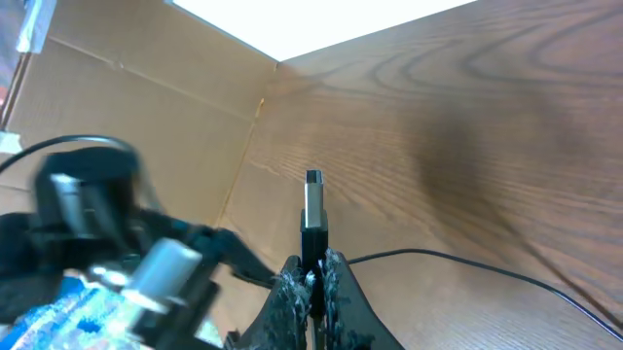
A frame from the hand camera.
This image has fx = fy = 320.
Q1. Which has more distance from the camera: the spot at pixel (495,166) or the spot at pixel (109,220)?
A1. The spot at pixel (495,166)

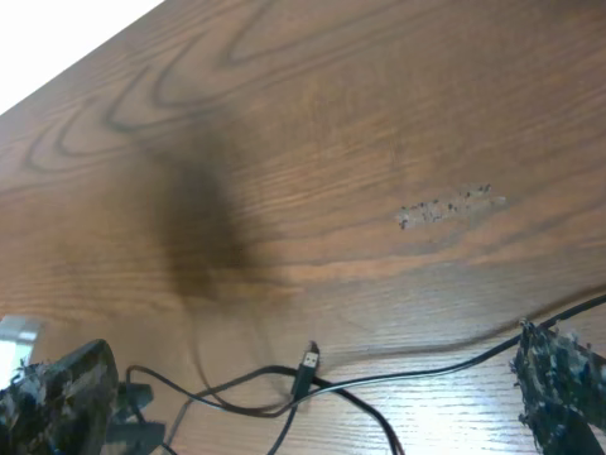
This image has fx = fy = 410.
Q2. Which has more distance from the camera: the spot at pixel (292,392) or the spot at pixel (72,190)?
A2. The spot at pixel (72,190)

